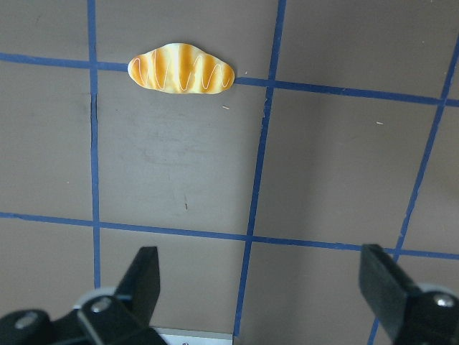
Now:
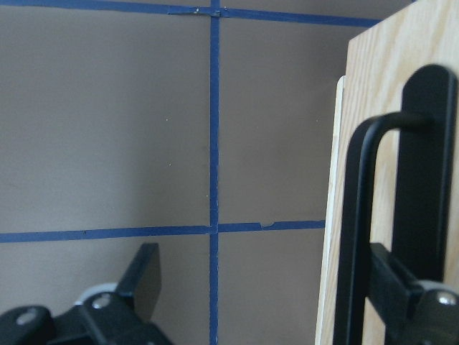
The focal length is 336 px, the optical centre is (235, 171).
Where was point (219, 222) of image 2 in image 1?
[448, 98]
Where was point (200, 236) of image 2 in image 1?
[429, 107]
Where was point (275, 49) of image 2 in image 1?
out of view
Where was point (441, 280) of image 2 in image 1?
out of view
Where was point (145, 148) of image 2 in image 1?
[407, 25]
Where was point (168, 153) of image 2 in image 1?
[425, 31]
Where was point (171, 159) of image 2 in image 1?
[425, 37]
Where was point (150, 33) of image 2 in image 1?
out of view
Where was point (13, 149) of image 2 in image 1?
[307, 14]
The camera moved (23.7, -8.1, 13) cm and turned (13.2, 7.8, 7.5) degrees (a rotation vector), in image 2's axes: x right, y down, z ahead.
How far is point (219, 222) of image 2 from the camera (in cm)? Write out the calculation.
Match in image 1: (448, 98)
Lens distortion: small
Without the rotation = (448, 98) rotated by (-13.2, -7.8, -7.5) degrees = (378, 157)
Parallax in x = 378 - 219 = 159 px
Pixels from centre = 378 - 235 = 143 px
Depth = (focal length * move right - pixels from centre * move ahead) / parallax = (336 * 23.7 - 143 * 13) / 159 = (7963.2 - 1859) / 159 = 6104.2 / 159 = 38.4 cm
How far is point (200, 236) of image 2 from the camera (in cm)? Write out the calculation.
Match in image 1: (429, 107)
Lens distortion: small
Without the rotation = (429, 107) rotated by (-13.2, -7.8, -7.5) degrees = (364, 167)
Parallax in x = 364 - 200 = 164 px
Pixels from centre = 364 - 235 = 129 px
Depth = (focal length * move right - pixels from centre * move ahead) / parallax = (336 * 23.7 - 129 * 13) / 164 = (7963.2 - 1677) / 164 = 6286.2 / 164 = 38.3 cm
